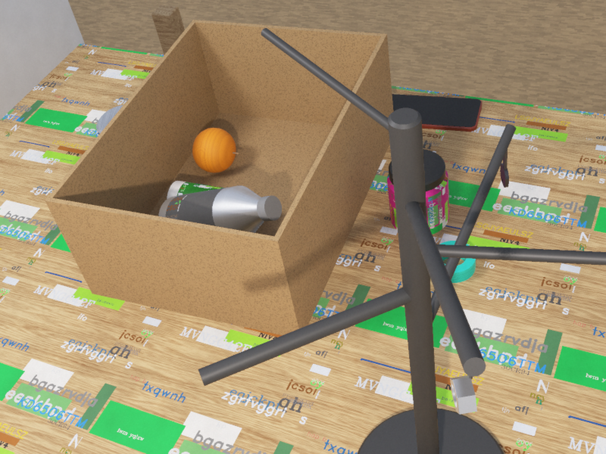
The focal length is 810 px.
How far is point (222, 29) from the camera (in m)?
1.188
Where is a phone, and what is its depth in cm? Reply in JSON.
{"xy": [442, 111], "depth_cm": 122.2}
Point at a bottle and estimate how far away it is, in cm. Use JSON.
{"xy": [223, 208], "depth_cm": 97.6}
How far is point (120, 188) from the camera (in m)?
1.083
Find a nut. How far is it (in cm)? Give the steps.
Pixel: (463, 394)
Endpoints: (460, 376), (466, 413)
Apparent size = √((466 − 460)² + (413 − 376)²) = 37 px
Physical size ≈ 1.7 cm
Distance from the camera = focal length × physical size / apparent size = 810 × 1.7 / 37 = 37.2 cm
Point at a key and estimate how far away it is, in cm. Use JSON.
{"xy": [504, 172], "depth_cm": 71.9}
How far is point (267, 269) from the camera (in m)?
0.890
